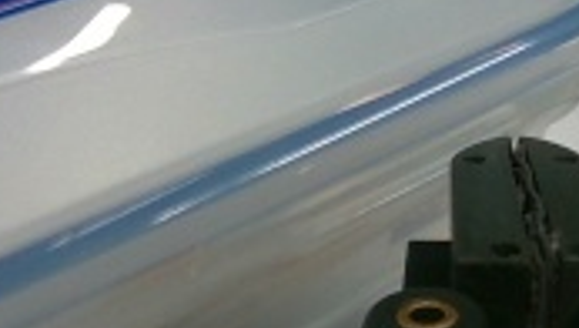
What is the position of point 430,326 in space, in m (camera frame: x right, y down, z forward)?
(0.013, 0.016, 0.068)

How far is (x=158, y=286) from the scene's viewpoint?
127 millimetres

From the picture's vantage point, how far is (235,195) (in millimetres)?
128

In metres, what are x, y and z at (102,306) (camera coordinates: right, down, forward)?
(-0.029, 0.023, 0.124)

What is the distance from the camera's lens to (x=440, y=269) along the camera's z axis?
0.279 ft

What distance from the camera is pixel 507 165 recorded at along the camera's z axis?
0.10 meters

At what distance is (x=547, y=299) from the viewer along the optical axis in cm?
7.2

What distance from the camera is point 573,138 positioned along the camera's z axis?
6.87 inches

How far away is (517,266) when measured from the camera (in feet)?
0.24

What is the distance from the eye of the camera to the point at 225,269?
131 millimetres
